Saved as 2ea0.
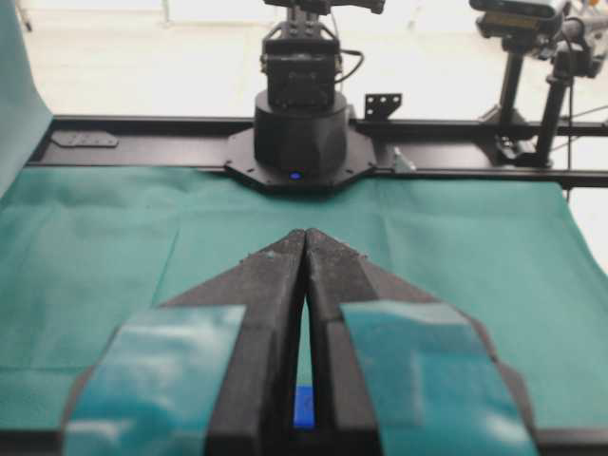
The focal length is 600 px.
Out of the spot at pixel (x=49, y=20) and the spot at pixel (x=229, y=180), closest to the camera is the spot at pixel (x=229, y=180).
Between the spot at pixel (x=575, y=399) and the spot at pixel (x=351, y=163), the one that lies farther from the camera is the spot at pixel (x=351, y=163).
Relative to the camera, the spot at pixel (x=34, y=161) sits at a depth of 860 mm.
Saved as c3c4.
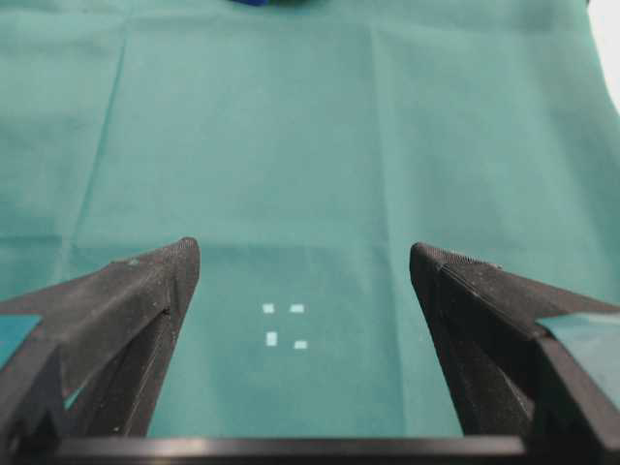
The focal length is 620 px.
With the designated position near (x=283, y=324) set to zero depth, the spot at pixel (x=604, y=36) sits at 196 mm.
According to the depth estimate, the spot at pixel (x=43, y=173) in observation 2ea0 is 812 mm from the camera.
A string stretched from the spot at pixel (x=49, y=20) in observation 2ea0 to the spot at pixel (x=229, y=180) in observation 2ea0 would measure 3563 mm.
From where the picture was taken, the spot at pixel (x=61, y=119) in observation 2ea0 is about 981 mm away.
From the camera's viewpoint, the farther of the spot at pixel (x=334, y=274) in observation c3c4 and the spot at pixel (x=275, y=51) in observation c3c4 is the spot at pixel (x=275, y=51) in observation c3c4.
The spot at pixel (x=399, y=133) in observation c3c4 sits 547 mm from the camera.
